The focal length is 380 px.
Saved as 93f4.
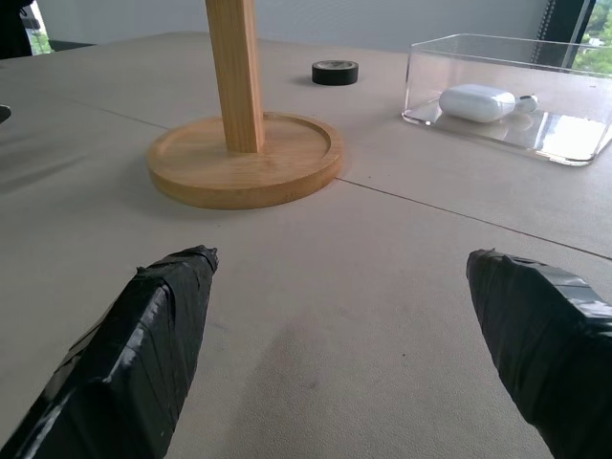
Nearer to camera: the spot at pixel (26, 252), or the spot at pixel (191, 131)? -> The spot at pixel (26, 252).
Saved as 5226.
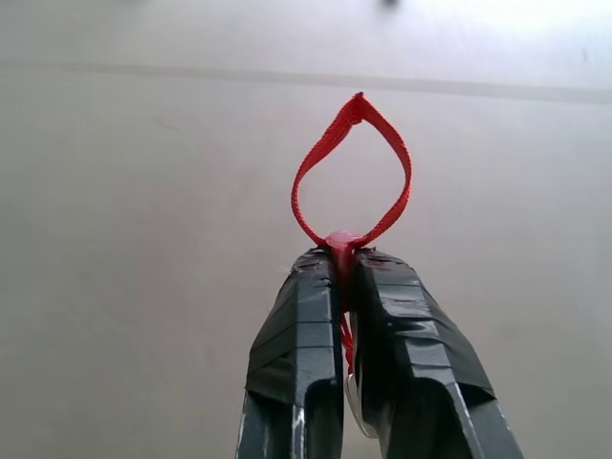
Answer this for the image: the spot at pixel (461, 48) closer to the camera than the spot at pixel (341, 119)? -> Nope.
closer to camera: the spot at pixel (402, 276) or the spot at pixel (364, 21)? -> The spot at pixel (402, 276).
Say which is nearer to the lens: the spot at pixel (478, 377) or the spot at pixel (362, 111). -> The spot at pixel (478, 377).
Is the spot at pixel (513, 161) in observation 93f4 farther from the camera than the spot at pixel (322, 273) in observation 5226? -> Yep.
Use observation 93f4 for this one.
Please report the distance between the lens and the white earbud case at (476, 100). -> 31.2 cm.
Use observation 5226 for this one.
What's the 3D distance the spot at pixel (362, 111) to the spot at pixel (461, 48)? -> 22.5 cm.
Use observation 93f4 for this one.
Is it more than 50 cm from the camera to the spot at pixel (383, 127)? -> Nope.
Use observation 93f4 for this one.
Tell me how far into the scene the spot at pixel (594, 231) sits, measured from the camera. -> 18.5 cm.
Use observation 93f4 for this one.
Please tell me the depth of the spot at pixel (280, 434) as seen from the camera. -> 10.7 cm.
